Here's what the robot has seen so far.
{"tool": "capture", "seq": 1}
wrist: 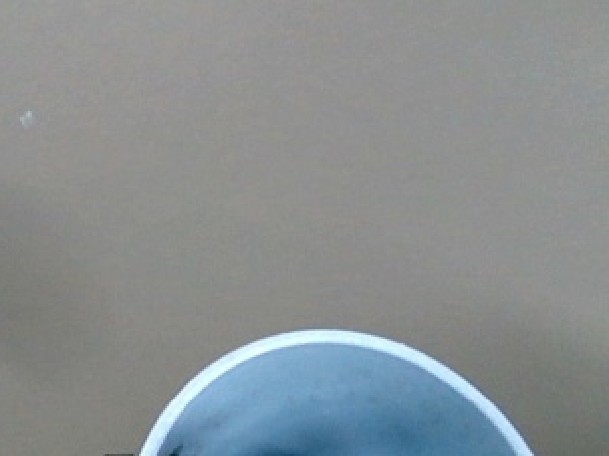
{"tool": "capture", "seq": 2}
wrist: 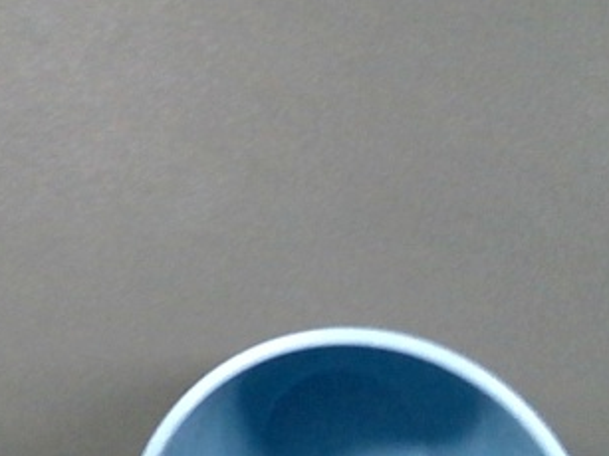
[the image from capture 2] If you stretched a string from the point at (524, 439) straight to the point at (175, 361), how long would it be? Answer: Roughly 0.103 metres
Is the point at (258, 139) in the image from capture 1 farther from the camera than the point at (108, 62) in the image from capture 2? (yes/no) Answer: Yes
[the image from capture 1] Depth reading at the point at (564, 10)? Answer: Roughly 0.450 metres
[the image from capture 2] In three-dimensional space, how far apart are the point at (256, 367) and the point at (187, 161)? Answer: Roughly 0.069 metres
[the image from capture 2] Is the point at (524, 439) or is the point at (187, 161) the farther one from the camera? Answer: The point at (187, 161)
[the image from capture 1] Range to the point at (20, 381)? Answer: Roughly 0.491 metres
